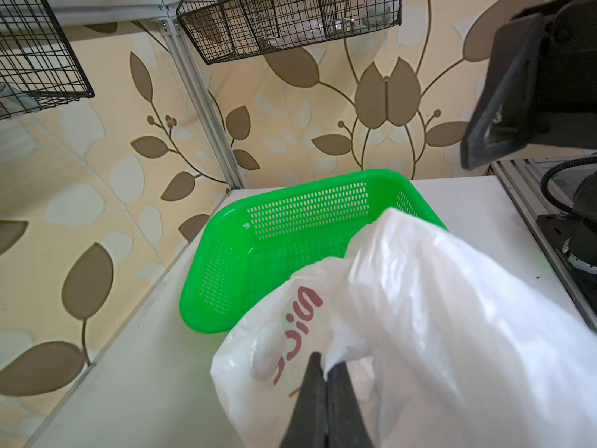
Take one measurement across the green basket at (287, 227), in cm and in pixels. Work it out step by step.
Real size ≈ 39.1 cm
Edges: (183, 289), (410, 182)
Apparent size = √((410 − 183)² + (289 − 182)²) = 251 px
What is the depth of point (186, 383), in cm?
34.8
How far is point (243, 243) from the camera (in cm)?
50.5
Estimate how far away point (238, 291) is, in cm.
43.8
